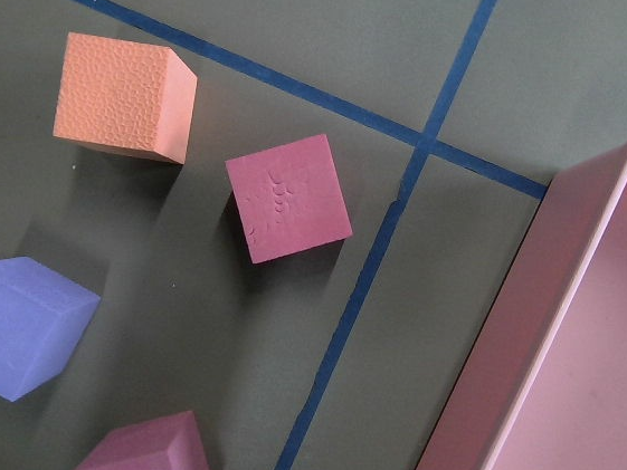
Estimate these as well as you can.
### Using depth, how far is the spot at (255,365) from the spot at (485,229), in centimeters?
The 3D distance between the spot at (255,365) and the spot at (485,229) comes to 18.3 centimeters.

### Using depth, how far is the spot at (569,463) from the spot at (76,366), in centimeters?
The 3D distance between the spot at (569,463) and the spot at (76,366) comes to 34.5 centimeters.

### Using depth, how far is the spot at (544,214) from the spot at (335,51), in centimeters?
The 3D distance between the spot at (544,214) and the spot at (335,51) comes to 17.4 centimeters.

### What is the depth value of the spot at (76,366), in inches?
The spot at (76,366) has a depth from the camera of 14.1 inches.

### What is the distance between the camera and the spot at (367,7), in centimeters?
The spot at (367,7) lies at roughly 34.6 centimeters from the camera.

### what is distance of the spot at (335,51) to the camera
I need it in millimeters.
In camera coordinates, the spot at (335,51) has a depth of 347 millimeters.

